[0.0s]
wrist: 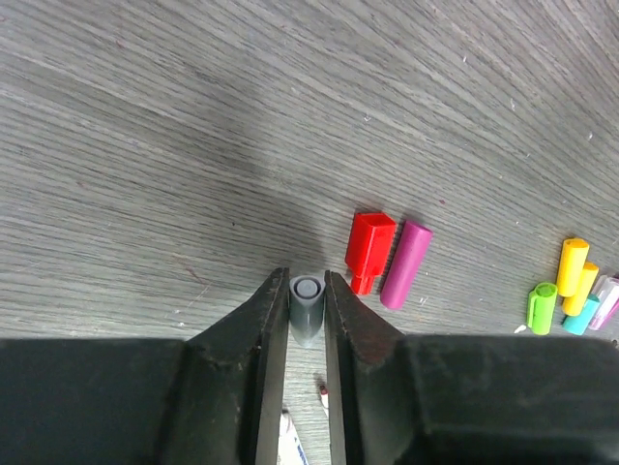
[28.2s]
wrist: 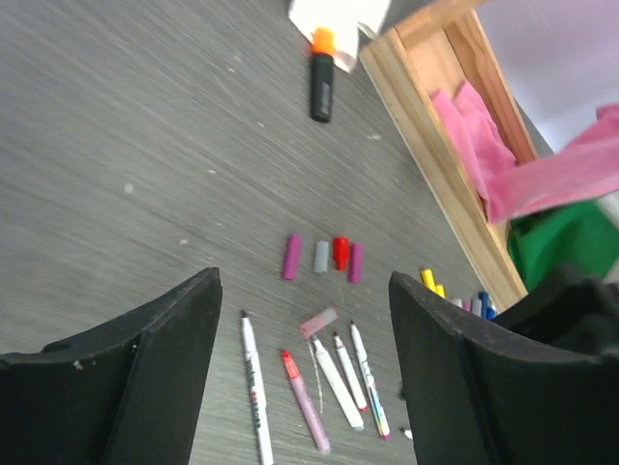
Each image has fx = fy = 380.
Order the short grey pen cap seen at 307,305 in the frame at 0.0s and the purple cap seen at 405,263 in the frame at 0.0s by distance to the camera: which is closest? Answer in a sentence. Weighing the short grey pen cap seen at 307,305 in the frame at 0.0s against the purple cap seen at 405,263 in the frame at 0.0s for camera distance, the nearer is the short grey pen cap.
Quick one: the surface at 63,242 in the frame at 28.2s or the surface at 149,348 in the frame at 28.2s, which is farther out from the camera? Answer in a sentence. Depth comparison of the surface at 149,348 in the frame at 28.2s and the surface at 63,242 in the frame at 28.2s: the farther is the surface at 63,242 in the frame at 28.2s.
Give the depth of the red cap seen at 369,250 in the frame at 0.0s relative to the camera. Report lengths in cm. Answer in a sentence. The red cap seen at 369,250 in the frame at 0.0s has a depth from the camera of 14.6 centimetres.
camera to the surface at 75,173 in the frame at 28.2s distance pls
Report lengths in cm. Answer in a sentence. The distance between the lens and the surface at 75,173 in the frame at 28.2s is 26.0 centimetres.
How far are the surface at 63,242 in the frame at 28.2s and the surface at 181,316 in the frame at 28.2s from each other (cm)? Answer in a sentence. Going straight from the surface at 63,242 in the frame at 28.2s to the surface at 181,316 in the frame at 28.2s covers 19.9 centimetres.
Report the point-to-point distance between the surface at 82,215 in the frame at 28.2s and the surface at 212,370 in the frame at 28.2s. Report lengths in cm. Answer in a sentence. The real-world distance between the surface at 82,215 in the frame at 28.2s and the surface at 212,370 in the frame at 28.2s is approximately 15.1 centimetres.
